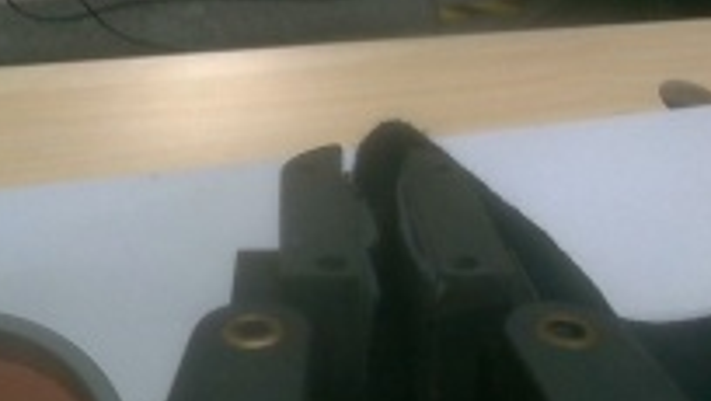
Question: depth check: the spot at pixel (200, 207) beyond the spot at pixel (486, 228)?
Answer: Yes

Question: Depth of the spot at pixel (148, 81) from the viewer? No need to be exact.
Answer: ~379 mm

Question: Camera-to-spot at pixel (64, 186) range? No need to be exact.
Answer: ~295 mm

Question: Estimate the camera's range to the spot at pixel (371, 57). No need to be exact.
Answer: ~440 mm

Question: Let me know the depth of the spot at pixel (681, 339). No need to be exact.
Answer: ~317 mm

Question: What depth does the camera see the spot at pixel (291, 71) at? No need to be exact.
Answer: ~413 mm

